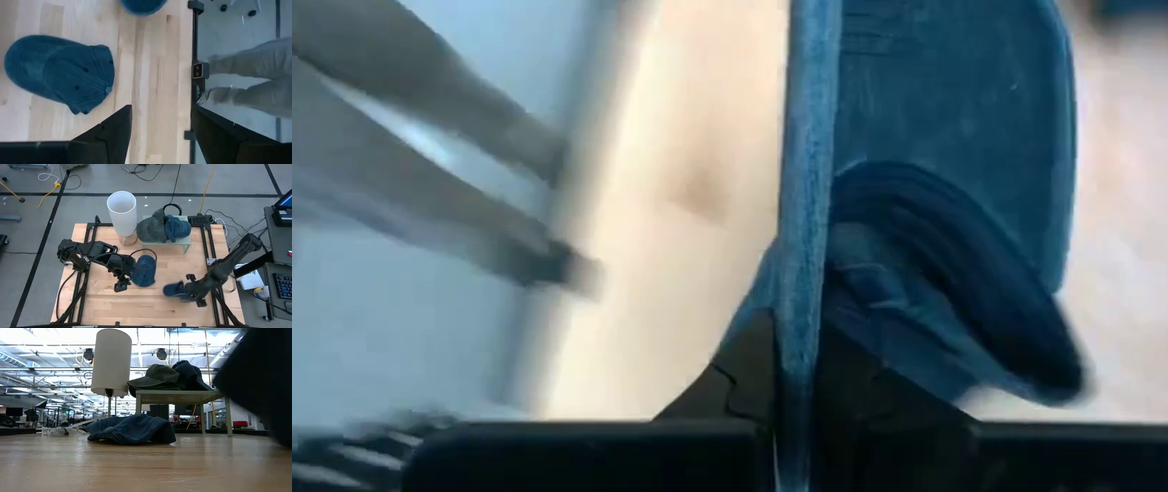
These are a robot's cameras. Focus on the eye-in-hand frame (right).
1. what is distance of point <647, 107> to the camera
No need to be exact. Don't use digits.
thirty centimetres
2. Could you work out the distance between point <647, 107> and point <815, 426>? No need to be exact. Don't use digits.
twenty-six centimetres
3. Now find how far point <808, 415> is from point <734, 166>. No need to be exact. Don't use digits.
twenty-one centimetres
